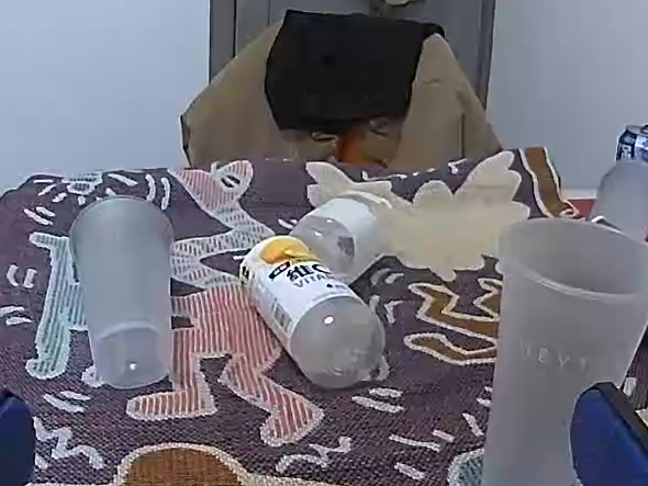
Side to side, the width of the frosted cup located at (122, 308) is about 66 millimeters.
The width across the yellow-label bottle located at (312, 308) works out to 60 millimeters.
